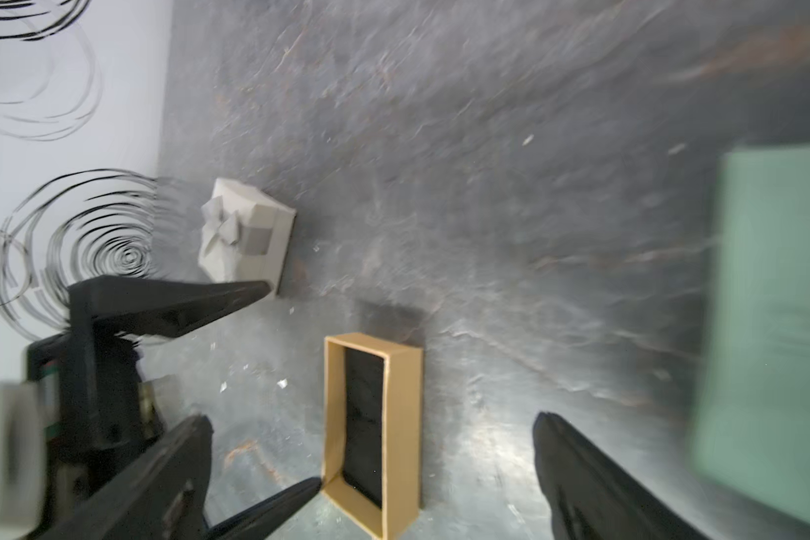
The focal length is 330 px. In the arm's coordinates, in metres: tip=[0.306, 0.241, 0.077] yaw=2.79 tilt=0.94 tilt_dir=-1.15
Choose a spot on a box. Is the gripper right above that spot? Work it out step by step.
Box: at (385, 520)
Spot straight below the gripper: (485, 386)
Gap right in the image ≈ -0.039 m
Gap up in the image ≈ -0.056 m
Image right, in the arm's axes = (cos(yaw), sin(yaw)) = (cos(2.79), sin(2.79)) = (-0.939, 0.344)
Image up, in the arm's axes = (-sin(yaw), cos(yaw)) = (-0.344, -0.939)
Move = gap right × image right + gap up × image up = -0.039 × (-0.939, 0.344) + (-0.056) × (-0.344, -0.939) = (0.056, 0.039) m
Goal = tip + move = (0.306, 0.241) + (0.056, 0.039) = (0.362, 0.280) m
Distance to move = √(0.056² + 0.039²) = 0.068 m
Lined up (within 0.02 m)? 0.068 ≥ 0.02, so no
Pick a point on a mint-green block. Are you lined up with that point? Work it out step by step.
Mint-green block: at (761, 357)
Spot straight below the gripper: (485, 386)
Gap right in the image ≈ 0.081 m
Gap up in the image ≈ 0.021 m
Image right, in the arm's axes = (cos(yaw), sin(yaw)) = (cos(2.79), sin(2.79)) = (-0.939, 0.344)
Image up, in the arm's axes = (-sin(yaw), cos(yaw)) = (-0.344, -0.939)
Move = gap right × image right + gap up × image up = 0.081 × (-0.939, 0.344) + 0.021 × (-0.344, -0.939) = (-0.083, 0.008) m
Goal = tip + move = (0.306, 0.241) + (-0.083, 0.008) = (0.223, 0.249) m
Distance to move = √((-0.083)² + 0.008²) = 0.083 m
Lined up (within 0.02 m)? 0.083 ≥ 0.02, so no
